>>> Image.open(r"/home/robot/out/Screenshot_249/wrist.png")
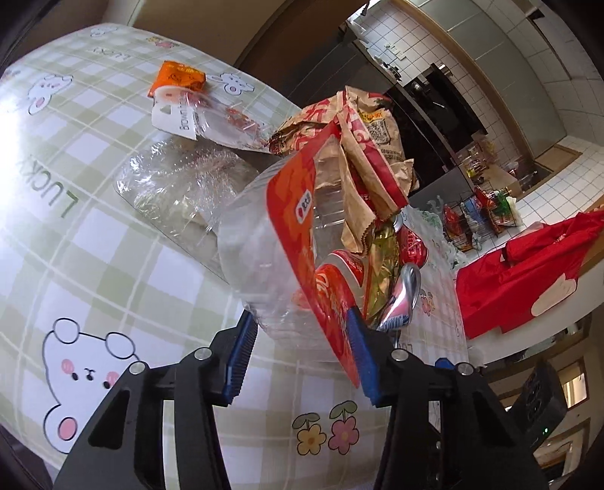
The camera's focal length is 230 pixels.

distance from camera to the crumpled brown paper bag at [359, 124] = 0.136 meters.
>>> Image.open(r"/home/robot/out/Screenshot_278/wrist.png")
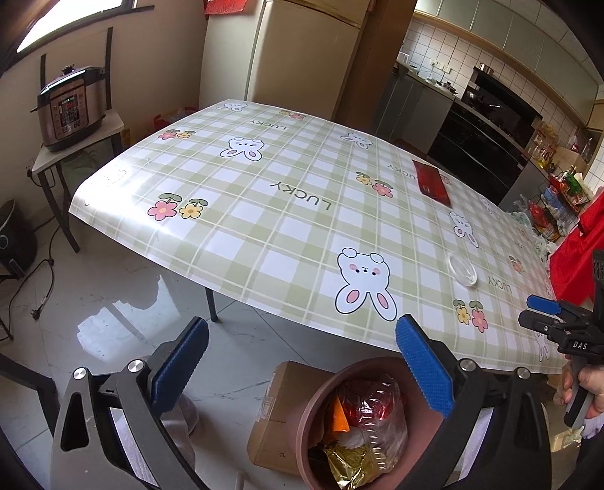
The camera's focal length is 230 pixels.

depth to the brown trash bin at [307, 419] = 0.232 meters.
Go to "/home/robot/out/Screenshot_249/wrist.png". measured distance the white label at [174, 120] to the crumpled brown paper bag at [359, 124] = 0.162 meters.
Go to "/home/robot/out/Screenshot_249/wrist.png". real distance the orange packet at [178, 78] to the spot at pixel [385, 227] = 0.306 meters.
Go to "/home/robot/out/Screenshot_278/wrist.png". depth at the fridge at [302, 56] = 0.603 meters.
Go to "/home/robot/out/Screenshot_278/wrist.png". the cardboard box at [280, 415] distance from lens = 0.432 meters.
